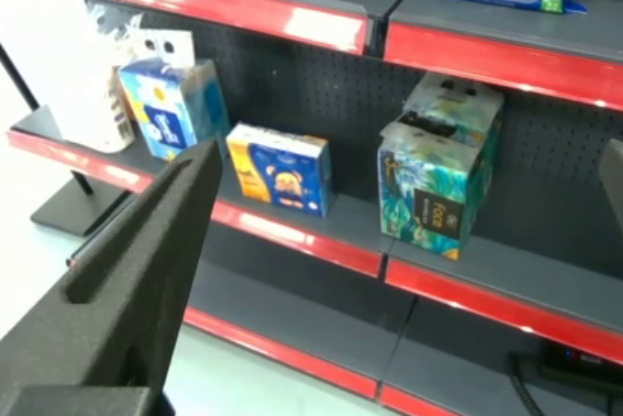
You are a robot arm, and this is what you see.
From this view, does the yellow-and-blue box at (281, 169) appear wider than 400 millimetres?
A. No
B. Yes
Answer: A. No
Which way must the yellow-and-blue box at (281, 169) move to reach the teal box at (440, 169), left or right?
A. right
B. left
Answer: A. right
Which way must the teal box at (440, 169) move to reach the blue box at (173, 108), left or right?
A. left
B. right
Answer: A. left
